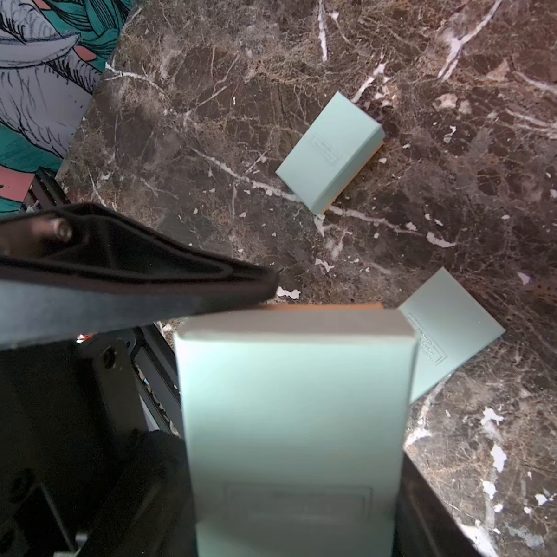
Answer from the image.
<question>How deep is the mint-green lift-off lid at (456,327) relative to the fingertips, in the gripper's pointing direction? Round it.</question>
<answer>Roughly 4 inches</answer>
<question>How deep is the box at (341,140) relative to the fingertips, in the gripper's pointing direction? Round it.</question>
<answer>Roughly 8 inches</answer>
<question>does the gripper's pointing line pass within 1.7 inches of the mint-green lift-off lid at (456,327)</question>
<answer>Nope</answer>
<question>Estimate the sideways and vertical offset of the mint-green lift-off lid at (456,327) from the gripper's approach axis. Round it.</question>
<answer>Right by 4 inches, then down by 1 inch</answer>
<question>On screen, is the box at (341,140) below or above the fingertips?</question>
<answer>Above</answer>
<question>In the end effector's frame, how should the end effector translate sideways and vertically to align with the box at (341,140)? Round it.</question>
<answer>Right by 2 inches, then up by 3 inches</answer>
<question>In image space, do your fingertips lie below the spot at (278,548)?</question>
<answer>Nope</answer>
